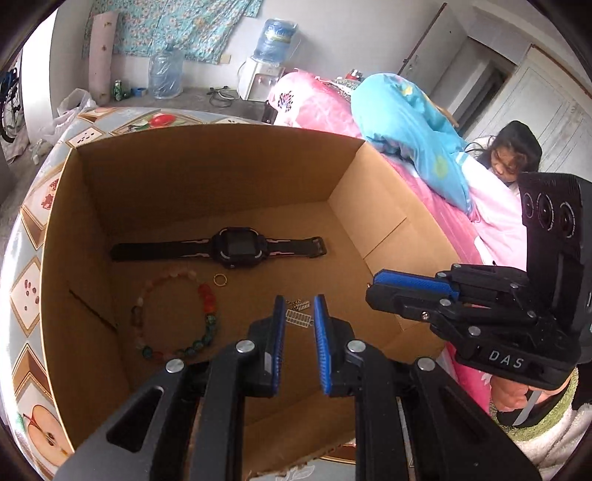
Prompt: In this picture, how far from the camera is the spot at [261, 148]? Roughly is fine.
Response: Its depth is about 19 centimeters.

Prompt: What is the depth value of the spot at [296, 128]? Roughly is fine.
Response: 19 centimeters or so.

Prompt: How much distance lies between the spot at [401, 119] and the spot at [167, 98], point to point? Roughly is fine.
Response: Around 168 centimeters.

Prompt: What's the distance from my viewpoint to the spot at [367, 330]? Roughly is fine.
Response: Maybe 23 centimeters.

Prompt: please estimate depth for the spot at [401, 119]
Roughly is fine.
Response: It's 35 centimeters away.

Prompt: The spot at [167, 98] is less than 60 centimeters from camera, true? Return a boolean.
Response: false

